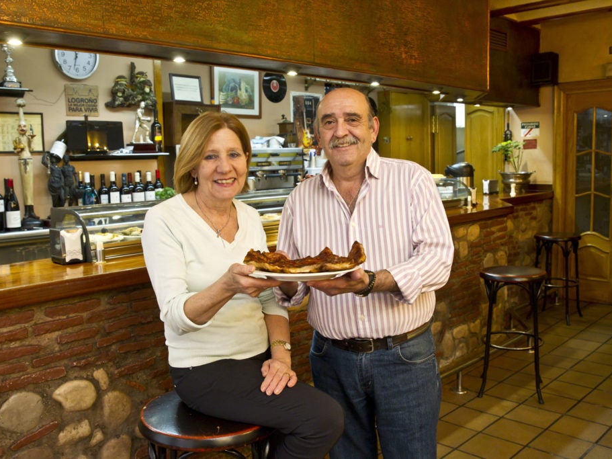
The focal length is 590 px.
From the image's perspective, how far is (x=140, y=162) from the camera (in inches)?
246

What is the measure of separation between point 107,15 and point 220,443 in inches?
69.2

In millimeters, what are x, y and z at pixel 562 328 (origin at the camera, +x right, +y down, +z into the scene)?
(2596, 999, 6023)

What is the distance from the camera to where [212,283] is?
1996 mm

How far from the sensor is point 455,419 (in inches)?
154

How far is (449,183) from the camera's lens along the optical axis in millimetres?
5338

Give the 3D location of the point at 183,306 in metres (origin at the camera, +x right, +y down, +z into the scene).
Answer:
(-0.37, 0.24, 1.80)

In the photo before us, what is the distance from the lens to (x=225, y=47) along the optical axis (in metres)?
2.87

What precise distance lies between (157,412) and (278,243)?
0.81 m

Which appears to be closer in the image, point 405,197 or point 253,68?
point 405,197

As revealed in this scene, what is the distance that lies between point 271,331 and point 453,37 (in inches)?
123

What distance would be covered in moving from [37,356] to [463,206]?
3.91 metres

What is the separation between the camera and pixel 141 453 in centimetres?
263

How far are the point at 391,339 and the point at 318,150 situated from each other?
218 inches

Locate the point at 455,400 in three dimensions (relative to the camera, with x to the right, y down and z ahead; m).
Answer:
(1.06, 1.22, 4.24)

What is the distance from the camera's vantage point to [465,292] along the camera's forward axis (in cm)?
488

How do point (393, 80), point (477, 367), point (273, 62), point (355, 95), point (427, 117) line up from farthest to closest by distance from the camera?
1. point (427, 117)
2. point (477, 367)
3. point (393, 80)
4. point (273, 62)
5. point (355, 95)

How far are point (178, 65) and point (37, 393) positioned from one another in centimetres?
520

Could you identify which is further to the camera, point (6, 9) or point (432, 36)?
point (432, 36)

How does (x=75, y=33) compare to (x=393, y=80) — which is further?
(x=393, y=80)

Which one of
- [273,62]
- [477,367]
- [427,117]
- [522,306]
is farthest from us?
[427,117]

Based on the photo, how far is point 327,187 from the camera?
226 cm

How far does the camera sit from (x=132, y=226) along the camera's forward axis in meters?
3.12
